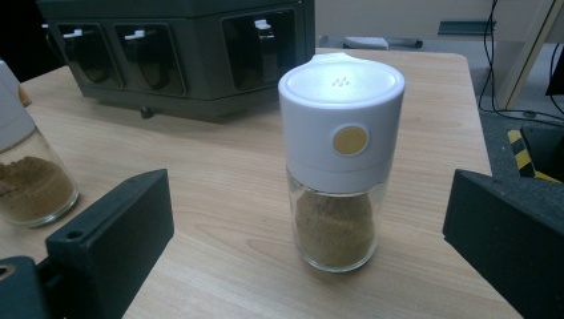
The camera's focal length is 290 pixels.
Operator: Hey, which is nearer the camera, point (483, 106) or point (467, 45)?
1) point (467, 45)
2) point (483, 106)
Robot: 2
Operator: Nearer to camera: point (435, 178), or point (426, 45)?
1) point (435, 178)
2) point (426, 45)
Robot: 1
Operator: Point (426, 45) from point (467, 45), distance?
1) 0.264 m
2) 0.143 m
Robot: 1
